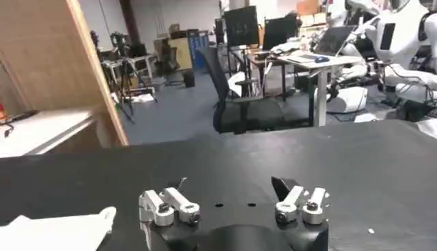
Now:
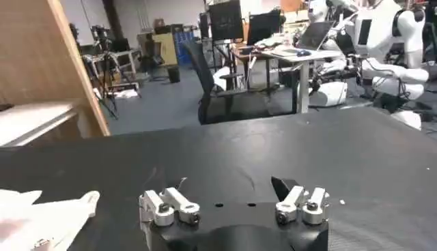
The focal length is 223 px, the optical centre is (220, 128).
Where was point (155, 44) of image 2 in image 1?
[171, 49]
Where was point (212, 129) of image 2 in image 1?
[229, 142]
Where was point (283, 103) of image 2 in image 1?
[300, 108]
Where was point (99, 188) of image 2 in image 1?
[115, 203]
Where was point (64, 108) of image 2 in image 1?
[84, 116]
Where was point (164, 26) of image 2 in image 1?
[179, 31]
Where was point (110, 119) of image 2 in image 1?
[127, 124]
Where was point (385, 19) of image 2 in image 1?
[410, 23]
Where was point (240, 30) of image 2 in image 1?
[255, 36]
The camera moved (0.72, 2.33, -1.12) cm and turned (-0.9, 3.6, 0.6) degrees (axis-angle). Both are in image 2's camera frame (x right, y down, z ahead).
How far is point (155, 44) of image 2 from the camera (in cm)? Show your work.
Match in image 1: (171, 49)
Lens distortion: small
Without the rotation = (171, 49) rotated by (0.9, -3.6, -0.6) degrees = (155, 44)
Disparity in x = 155 - 155 = 0 px, too small to triangulate
Depth by eye: about 653.7 cm
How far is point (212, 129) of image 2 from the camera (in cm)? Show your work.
Match in image 1: (229, 142)
Lens distortion: small
Without the rotation = (229, 142) rotated by (0.9, -3.6, -0.6) degrees = (215, 138)
Disparity in y = 138 - 129 = 9 px, too small to triangulate
Depth by eye: about 60.1 cm
